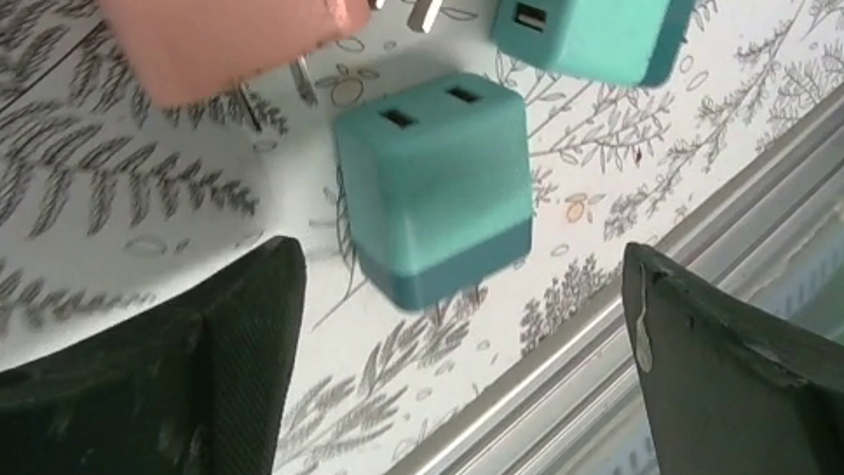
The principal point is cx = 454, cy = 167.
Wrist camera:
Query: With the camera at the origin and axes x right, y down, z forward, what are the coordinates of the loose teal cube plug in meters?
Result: (-0.005, 0.004, 0.150)
